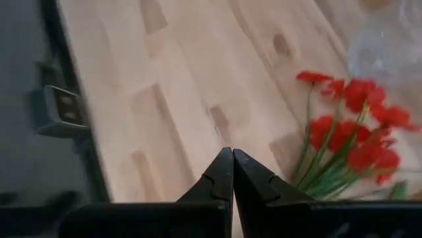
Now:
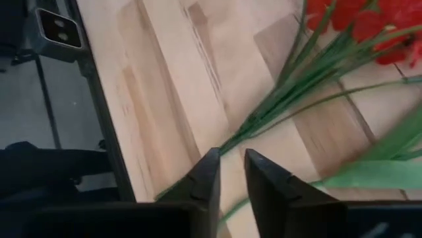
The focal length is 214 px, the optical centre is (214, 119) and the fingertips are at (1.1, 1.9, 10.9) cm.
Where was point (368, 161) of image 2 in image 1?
out of view
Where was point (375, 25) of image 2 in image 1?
[363, 161]
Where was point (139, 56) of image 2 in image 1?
[154, 142]
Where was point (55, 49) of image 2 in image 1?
[58, 129]
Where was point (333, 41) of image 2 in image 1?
[330, 160]
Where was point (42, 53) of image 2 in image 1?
[43, 132]
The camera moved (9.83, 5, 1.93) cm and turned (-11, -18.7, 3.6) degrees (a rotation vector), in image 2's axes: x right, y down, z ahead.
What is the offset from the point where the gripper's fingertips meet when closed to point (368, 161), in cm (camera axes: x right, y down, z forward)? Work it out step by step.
Match in image 1: out of view, so can't triangulate
Depth ≈ 13.7 cm
Right of the camera = (x - centre x) * depth / focal length = (368 - 214) * 13.7 / 214 = 9.9 cm
Down from the camera = (y - centre y) * depth / focal length = (161 - 119) * 13.7 / 214 = 2.7 cm
From the fingertips = (right, down, depth) - fingertips = (9.9, 2.7, 13.7) - (1.1, 1.9, 10.9) = (8.8, 0.8, 2.8) cm
Between the fingers? no
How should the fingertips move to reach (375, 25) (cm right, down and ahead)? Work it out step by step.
Match in image 1: (363, 161)
Lens distortion: small
Corrected for the turn = (363, 161) rotated by (11, 18.7, -3.6) degrees = (501, 111)
Shift in x = 501 - 375 = 126 px
Pixels from centre = 501 - 214 = 287 px
Depth = (focal length * move right - pixels from centre * move ahead) / shift = (214 * 9.83 - 287 * 1.93) / 126 = (2103.62 - 553.91) / 126 = 1549.71 / 126 = 12.3 cm
Right of the camera = (x - centre x) * depth / focal length = (375 - 214) * 12.3 / 214 = 9.3 cm
Down from the camera = (y - centre y) * depth / focal length = (25 - 119) * 12.3 / 214 = -5.4 cm
From the fingertips = (right, down, depth) - fingertips = (9.3, -5.4, 12.3) - (1.1, 1.9, 10.9) = (8.2, -7.3, 1.4) cm
Between the fingers? no
